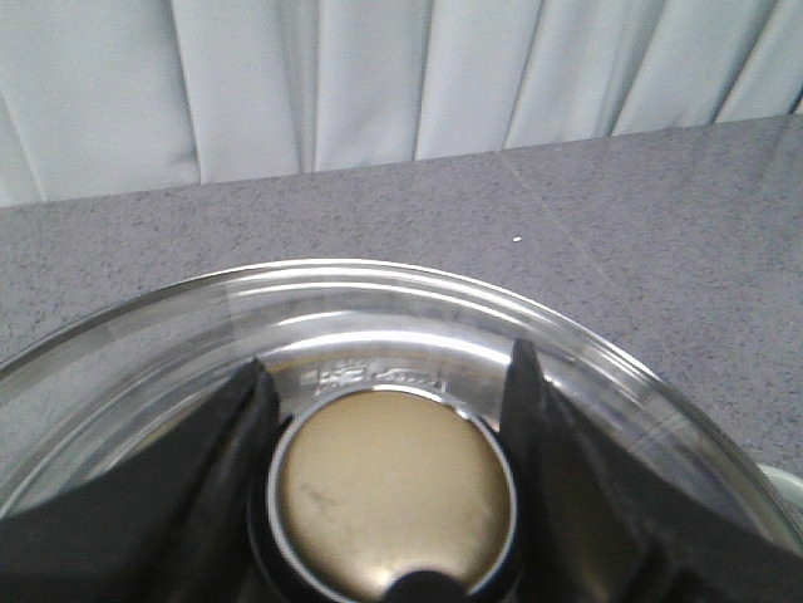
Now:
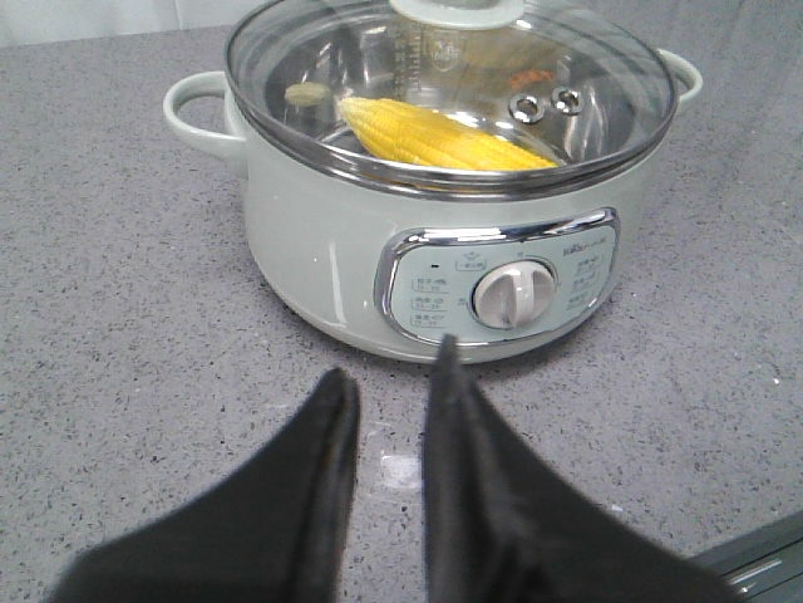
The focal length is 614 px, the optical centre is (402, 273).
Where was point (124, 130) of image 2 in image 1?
out of view
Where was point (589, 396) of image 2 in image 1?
out of view
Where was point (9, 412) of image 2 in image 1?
out of view
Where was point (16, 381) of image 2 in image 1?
out of view
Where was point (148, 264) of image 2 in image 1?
out of view
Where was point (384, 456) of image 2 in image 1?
out of view
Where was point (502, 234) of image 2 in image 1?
out of view
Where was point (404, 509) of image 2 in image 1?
out of view
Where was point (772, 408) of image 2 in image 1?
out of view
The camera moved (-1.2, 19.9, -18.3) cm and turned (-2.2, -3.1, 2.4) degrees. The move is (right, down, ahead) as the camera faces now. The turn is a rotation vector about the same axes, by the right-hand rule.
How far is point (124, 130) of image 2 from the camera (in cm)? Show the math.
In image 1: out of view, so can't triangulate
Estimated depth ≈ 52.3 cm
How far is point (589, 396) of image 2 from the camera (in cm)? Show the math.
In image 1: out of view, so can't triangulate
Estimated depth ≈ 34.6 cm
